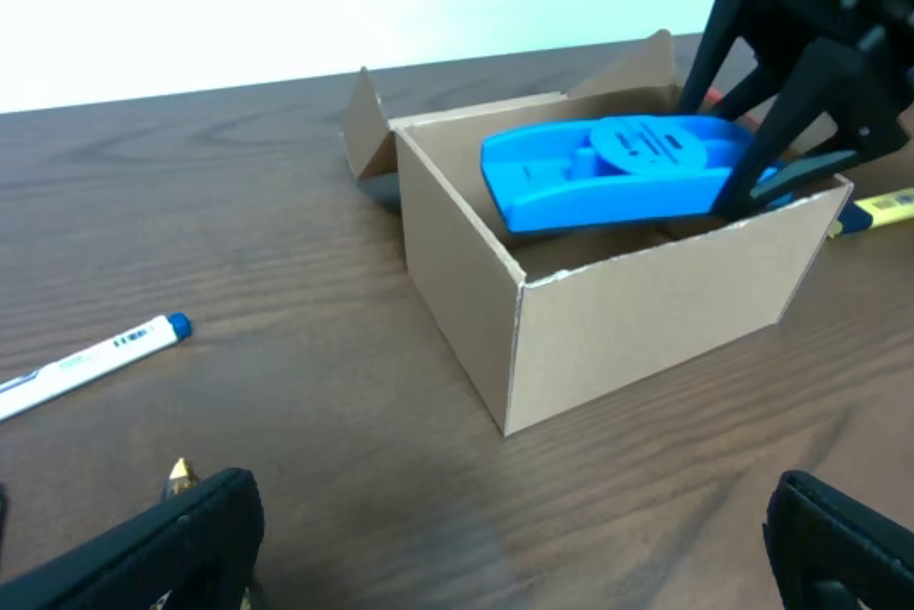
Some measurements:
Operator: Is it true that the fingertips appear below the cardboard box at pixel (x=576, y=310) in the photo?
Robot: Yes.
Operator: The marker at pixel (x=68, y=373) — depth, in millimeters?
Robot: 265 mm.
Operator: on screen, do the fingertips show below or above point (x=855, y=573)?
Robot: Above.
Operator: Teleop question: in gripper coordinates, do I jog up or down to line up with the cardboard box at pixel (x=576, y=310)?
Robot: Down.
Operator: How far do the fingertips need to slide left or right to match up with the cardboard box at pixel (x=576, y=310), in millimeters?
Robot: 29 mm right.
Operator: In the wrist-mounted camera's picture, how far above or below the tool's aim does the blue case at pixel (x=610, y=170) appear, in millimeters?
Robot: 22 mm up.
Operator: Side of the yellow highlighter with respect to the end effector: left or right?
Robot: Right.
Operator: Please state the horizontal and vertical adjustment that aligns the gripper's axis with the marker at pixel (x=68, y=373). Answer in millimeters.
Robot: 215 mm left, 74 mm down.
